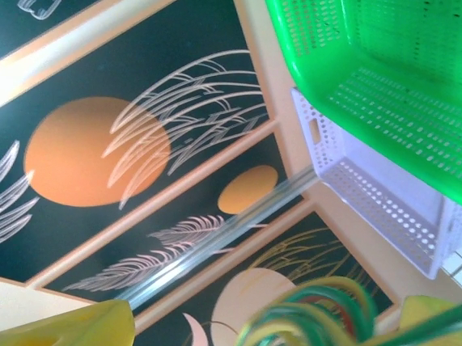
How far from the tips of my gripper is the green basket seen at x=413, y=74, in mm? 403 mm, roughly.
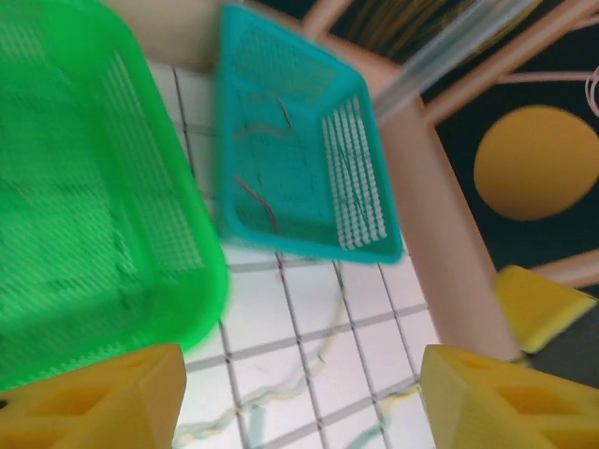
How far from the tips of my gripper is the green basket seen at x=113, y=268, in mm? 333 mm, roughly.
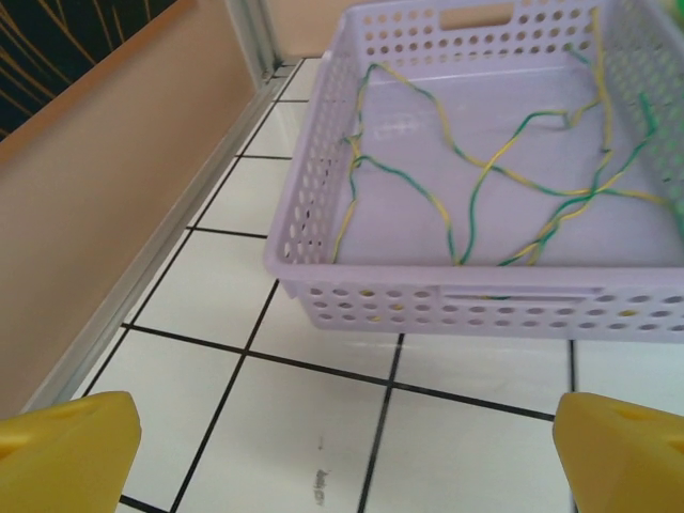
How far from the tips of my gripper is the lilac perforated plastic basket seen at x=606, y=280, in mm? 146 mm, roughly.
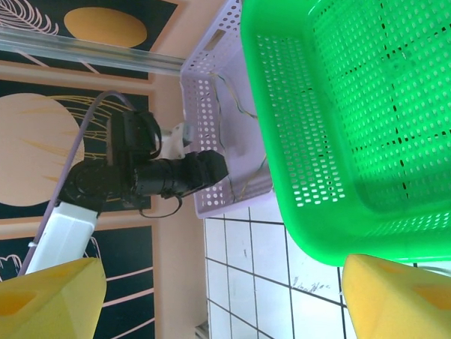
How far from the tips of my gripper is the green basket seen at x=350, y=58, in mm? 363 mm, roughly.
